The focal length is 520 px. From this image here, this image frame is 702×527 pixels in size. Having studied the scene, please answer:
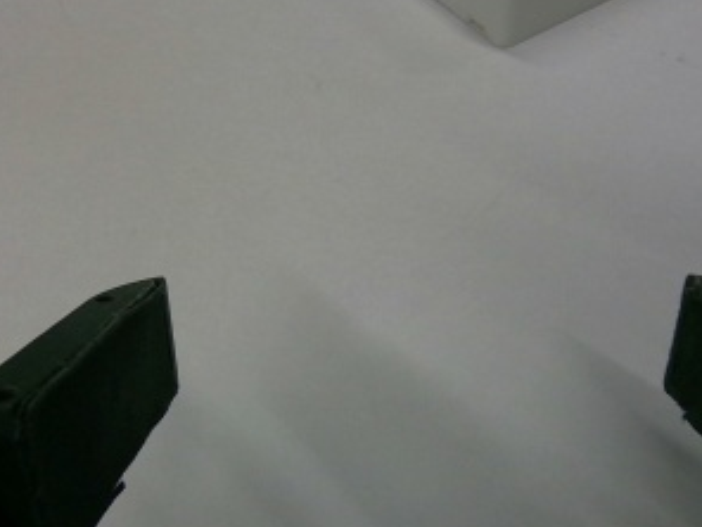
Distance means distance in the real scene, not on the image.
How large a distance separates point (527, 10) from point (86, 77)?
0.551ft

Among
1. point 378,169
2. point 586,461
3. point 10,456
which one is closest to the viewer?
point 10,456

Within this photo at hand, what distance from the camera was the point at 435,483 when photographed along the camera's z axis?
10.6 cm

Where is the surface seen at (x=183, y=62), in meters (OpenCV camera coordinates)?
(-0.065, -0.078, 0.201)

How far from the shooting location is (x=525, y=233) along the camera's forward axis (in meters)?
0.135

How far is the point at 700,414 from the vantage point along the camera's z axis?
0.082 m

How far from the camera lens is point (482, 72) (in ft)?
0.563

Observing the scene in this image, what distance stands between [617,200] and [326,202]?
8.1 centimetres

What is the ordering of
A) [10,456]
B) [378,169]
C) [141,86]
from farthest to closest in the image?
1. [141,86]
2. [378,169]
3. [10,456]

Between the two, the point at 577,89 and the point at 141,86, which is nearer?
the point at 577,89

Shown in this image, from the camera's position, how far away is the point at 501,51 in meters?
0.176

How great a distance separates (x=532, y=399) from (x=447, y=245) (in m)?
0.045

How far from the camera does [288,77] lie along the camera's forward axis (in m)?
0.186

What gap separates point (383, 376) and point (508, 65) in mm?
116

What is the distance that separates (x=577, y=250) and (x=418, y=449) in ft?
0.211

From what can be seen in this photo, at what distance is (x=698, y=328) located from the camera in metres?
0.079

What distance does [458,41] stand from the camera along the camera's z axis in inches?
7.18

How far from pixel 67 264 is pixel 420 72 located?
0.128m

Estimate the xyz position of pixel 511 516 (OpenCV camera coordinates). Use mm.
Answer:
(32, 50, 100)

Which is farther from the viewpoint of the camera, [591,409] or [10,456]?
[591,409]

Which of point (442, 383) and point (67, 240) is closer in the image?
point (442, 383)

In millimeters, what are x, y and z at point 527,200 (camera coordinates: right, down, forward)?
(49, -17, 140)

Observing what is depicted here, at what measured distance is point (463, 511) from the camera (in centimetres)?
10.2
